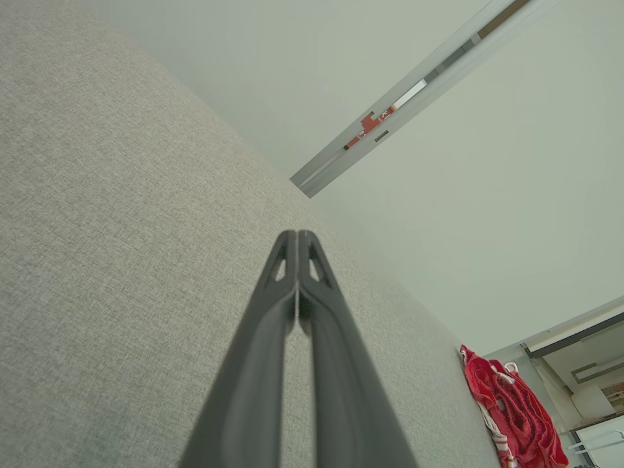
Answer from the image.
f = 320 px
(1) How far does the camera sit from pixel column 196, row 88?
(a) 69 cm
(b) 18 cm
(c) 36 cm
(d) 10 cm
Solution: a
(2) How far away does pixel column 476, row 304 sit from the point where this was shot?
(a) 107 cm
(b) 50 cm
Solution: a
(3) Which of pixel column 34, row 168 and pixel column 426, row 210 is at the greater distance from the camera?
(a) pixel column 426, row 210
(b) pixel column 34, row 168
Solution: a
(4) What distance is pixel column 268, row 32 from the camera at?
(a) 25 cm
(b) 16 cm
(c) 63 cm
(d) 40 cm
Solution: c
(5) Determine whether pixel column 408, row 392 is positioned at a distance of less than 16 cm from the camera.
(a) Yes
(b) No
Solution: b
